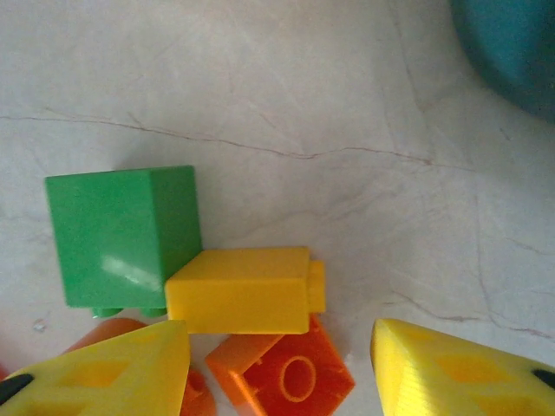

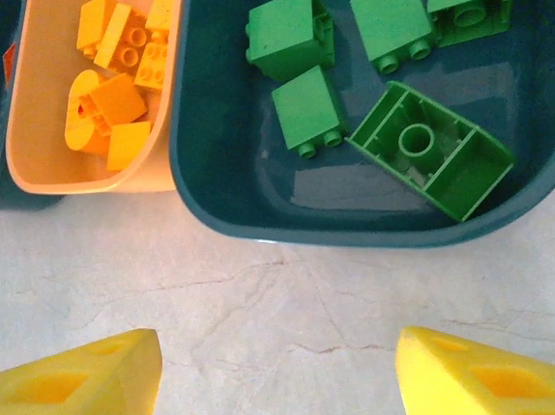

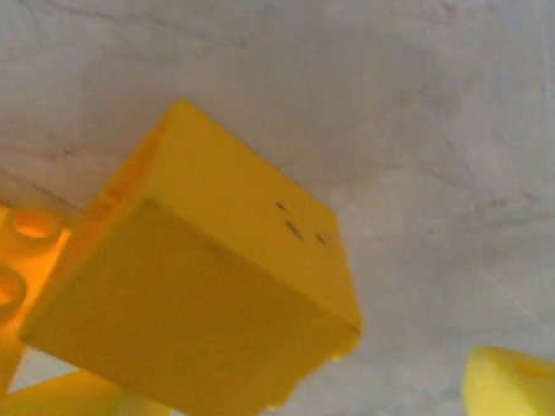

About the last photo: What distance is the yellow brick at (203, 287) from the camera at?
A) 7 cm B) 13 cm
A) 7 cm
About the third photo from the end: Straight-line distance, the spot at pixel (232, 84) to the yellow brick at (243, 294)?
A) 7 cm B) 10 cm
A) 7 cm
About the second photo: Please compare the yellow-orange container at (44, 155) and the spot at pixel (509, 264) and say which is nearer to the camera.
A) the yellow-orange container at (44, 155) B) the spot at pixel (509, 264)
B) the spot at pixel (509, 264)
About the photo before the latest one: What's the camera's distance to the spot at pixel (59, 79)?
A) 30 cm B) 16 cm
A) 30 cm
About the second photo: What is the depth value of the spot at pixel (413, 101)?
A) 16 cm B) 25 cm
A) 16 cm
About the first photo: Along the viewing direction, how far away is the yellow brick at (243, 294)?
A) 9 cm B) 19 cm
A) 9 cm
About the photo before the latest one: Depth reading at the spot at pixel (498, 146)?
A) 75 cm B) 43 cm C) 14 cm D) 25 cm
C) 14 cm
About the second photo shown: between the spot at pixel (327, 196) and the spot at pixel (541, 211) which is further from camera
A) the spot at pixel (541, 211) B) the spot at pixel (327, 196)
B) the spot at pixel (327, 196)
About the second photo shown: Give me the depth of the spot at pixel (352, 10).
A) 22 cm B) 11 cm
A) 22 cm
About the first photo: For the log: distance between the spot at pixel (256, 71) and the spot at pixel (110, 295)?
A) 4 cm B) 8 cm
B) 8 cm
